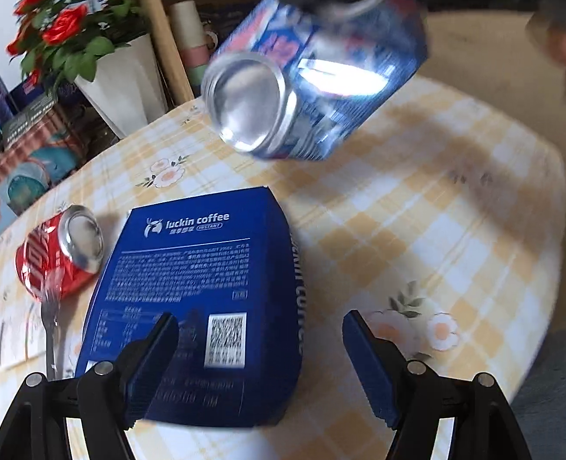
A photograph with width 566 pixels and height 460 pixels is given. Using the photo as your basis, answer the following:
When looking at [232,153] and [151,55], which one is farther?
[151,55]

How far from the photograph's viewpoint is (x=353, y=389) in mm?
129

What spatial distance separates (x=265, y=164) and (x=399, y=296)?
18.4cm

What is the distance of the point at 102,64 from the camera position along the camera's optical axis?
310mm

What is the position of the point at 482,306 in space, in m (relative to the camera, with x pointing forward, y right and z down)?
(0.146, 0.144, 0.051)

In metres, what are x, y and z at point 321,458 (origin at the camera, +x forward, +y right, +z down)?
(0.104, 0.025, 0.122)

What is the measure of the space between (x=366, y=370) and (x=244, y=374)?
0.056 meters

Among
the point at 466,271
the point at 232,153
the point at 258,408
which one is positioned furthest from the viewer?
the point at 232,153

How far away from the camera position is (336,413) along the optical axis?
121mm

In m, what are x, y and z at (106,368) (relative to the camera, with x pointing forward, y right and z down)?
(0.060, -0.053, 0.042)

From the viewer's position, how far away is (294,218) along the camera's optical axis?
0.718ft

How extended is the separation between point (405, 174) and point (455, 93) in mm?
343

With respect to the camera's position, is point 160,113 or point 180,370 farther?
point 160,113

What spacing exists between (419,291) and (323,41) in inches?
6.25

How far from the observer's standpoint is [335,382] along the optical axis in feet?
0.436

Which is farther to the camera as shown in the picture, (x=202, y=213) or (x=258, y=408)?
(x=202, y=213)

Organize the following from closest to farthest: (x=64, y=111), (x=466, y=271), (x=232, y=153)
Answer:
1. (x=466, y=271)
2. (x=232, y=153)
3. (x=64, y=111)

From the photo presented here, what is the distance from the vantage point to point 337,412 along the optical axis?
0.397 feet

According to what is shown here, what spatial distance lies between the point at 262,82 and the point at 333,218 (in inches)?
5.14

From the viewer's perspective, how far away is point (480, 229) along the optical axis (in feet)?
0.616

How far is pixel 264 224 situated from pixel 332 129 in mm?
73

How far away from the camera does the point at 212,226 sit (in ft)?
0.543

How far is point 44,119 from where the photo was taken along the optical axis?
0.969 feet
